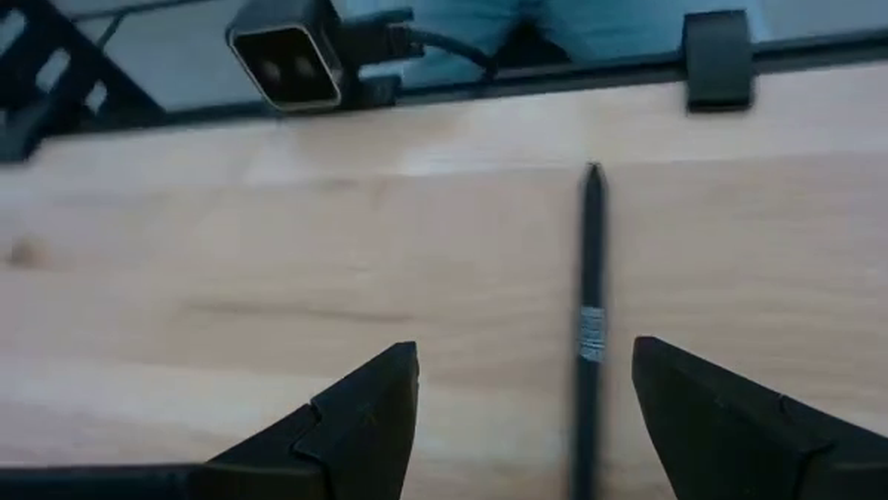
Q1. I need to know whether the black pen @ [589, 333] is less than 0.03 meters from the hand's fingertips.
A1. nope

